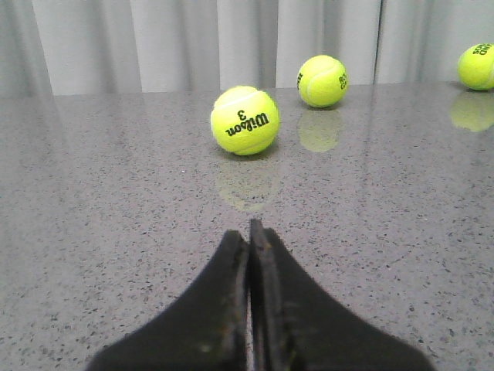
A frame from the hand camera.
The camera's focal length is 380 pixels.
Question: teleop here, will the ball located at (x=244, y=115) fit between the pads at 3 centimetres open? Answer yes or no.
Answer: no

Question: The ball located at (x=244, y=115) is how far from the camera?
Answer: The ball located at (x=244, y=115) sits about 35.8 centimetres away.

